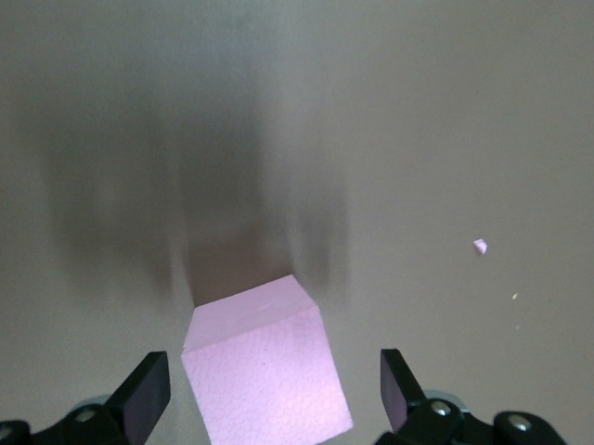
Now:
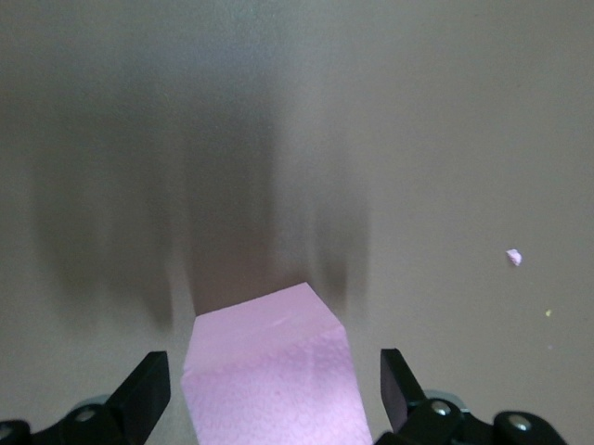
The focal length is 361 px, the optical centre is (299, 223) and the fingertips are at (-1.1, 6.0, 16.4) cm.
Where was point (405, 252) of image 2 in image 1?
[380, 245]
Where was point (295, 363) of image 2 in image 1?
[277, 338]
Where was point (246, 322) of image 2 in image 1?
[237, 308]
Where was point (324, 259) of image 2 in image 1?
[307, 254]
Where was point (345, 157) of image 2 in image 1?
[325, 158]
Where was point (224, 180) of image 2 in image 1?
[216, 182]
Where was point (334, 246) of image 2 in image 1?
[316, 242]
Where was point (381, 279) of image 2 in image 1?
[360, 270]
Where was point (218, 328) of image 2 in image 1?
[213, 314]
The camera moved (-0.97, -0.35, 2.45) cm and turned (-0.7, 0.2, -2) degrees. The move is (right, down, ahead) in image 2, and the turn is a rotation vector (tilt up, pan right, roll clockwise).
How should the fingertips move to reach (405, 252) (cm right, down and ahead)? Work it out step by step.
Match in image 1: (380, 245)
Lens distortion: small
Without the rotation = (380, 245) rotated by (0.7, -0.2, 2) degrees = (378, 243)
Shift in x = 378 - 405 = -27 px
Pixels from centre = 378 - 299 = 79 px
Depth = (focal length · move right - pixels from centre · move ahead) / shift = (361 · (-0.97) - 79 · 2.45) / (-27) = (-350.17 - 193.55) / (-27) = -543.72 / (-27) = 20.1 cm
Right of the camera = (x - centre x) · depth / focal length = (405 - 299) · 20.1 / 361 = 5.9 cm
Down from the camera = (y - centre y) · depth / focal length = (252 - 223) · 20.1 / 361 = 1.6 cm
Offset = (right, down, depth) - fingertips = (5.9, 1.6, 20.1) - (-1.1, 6.0, 16.4) = (7.0, -4.4, 3.7) cm
Is that point where the fingertips would close? no
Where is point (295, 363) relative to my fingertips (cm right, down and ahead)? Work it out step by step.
Match in image 1: (277, 338)
Lens distortion: small
Without the rotation = (277, 338) rotated by (0.7, -0.2, 2) degrees = (272, 332)
Shift in y = 332 - 363 = -31 px
Pixels from centre = 332 - 223 = 109 px
Depth = (focal length · move down - pixels from centre · move ahead) / shift = (361 · (-0.35) - 109 · 2.45) / (-31) = (-126.35 - 267.05) / (-31) = -393.4 / (-31) = 12.7 cm
Right of the camera = (x - centre x) · depth / focal length = (295 - 299) · 12.7 / 361 = -0.1 cm
Down from the camera = (y - centre y) · depth / focal length = (363 - 223) · 12.7 / 361 = 4.9 cm
Offset = (right, down, depth) - fingertips = (-0.1, 4.9, 12.7) - (-1.1, 6.0, 16.4) = (1.0, -1.1, -3.7) cm
Is that point where the fingertips would close? maybe
